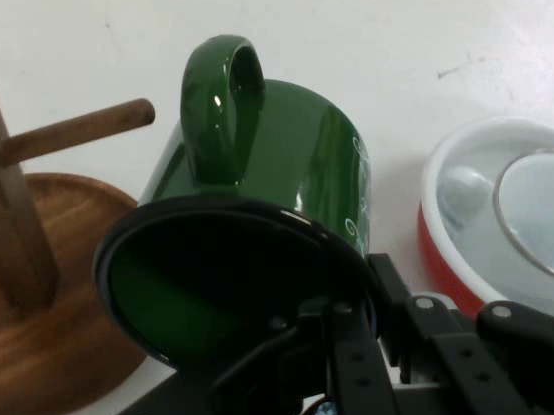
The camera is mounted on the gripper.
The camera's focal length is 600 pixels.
Looking at the peg at (75, 131) and the spot at pixel (249, 83), what sits nearer the lens is the spot at pixel (249, 83).
The Euclidean distance from the spot at pixel (249, 83) to the spot at pixel (26, 0) measures 339 millimeters.
In camera coordinates, the bowl at (441, 194) has a depth of 354 millimeters.
